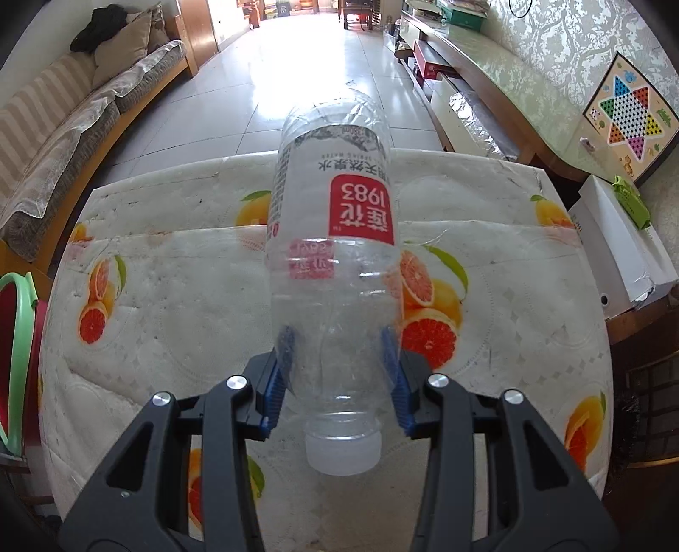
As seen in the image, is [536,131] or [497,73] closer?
[536,131]

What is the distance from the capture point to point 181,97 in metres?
1.214

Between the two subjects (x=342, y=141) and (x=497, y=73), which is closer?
(x=342, y=141)

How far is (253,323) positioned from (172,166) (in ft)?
3.507

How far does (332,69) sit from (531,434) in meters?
1.741

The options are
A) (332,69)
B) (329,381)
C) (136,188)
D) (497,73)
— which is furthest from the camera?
(332,69)

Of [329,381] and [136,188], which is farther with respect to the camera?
[136,188]

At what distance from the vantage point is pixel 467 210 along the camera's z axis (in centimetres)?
17.6

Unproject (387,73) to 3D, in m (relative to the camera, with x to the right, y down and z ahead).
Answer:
(0.298, -1.154, 1.229)

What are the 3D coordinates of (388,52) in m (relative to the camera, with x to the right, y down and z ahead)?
(0.377, -1.600, 1.447)

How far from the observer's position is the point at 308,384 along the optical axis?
8.0 centimetres

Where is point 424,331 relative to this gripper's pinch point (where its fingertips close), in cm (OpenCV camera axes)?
(4.7, 0.0, 0.7)

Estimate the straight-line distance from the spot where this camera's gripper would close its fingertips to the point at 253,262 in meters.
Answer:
0.073

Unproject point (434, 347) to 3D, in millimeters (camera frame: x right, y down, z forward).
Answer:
(53, 45, 132)

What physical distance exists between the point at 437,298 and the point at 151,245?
0.208 metres

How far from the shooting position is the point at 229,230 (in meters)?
0.170

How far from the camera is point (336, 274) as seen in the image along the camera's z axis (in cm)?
8.0

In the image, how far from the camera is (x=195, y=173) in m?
0.199

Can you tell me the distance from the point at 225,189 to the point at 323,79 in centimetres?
138.2

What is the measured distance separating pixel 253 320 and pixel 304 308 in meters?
0.074

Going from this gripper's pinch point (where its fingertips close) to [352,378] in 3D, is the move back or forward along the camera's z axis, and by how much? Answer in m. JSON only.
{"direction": "back", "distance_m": 0.052}

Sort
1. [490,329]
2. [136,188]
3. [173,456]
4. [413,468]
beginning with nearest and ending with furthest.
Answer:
[173,456], [413,468], [490,329], [136,188]

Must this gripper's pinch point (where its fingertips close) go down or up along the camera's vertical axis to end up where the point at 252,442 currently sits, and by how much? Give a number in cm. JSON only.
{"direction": "down", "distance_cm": 5.7}

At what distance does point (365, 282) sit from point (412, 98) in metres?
1.349

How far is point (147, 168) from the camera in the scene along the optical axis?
878 mm

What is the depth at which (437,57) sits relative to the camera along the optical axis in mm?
727

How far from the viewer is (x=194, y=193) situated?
188mm
